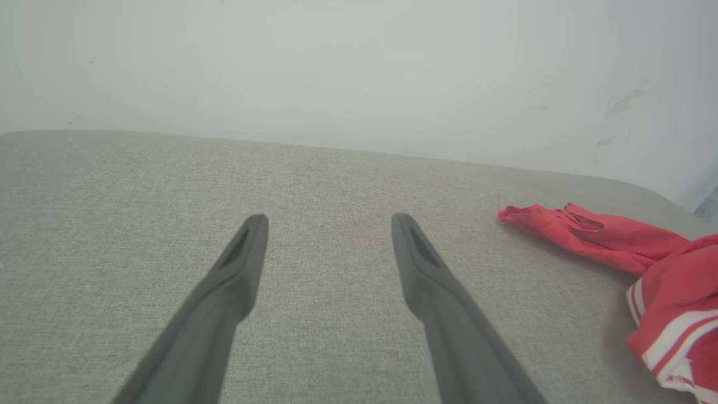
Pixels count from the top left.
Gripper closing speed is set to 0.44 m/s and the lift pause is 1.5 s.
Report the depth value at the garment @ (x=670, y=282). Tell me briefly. About 8.9 inches.
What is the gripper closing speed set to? 0.44 m/s
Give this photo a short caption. Gripper over a mostly bare surface
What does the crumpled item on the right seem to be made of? Fabric
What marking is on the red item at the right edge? It has white stripes running along part of it.
